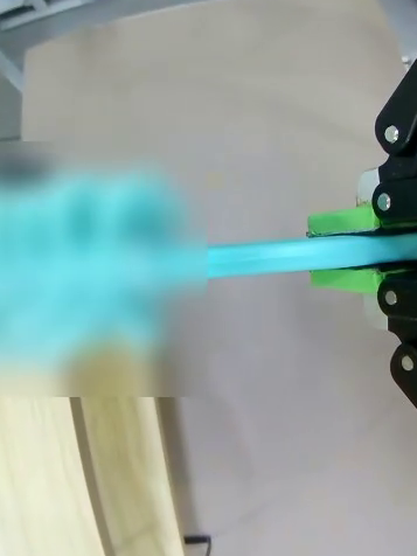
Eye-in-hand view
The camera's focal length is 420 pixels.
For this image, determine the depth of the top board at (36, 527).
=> 20.1 centimeters
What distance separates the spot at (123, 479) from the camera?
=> 37.8 centimeters
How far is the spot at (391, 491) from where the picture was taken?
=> 50.0 centimeters
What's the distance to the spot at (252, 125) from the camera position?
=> 56.4 centimeters
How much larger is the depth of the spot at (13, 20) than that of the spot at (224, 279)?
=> 115.5 centimeters
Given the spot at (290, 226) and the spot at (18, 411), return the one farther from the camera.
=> the spot at (290, 226)
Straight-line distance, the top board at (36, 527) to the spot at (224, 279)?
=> 39.3 centimeters
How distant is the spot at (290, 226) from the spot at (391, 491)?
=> 39.6 centimeters
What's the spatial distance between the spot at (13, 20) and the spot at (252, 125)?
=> 189.3 centimeters
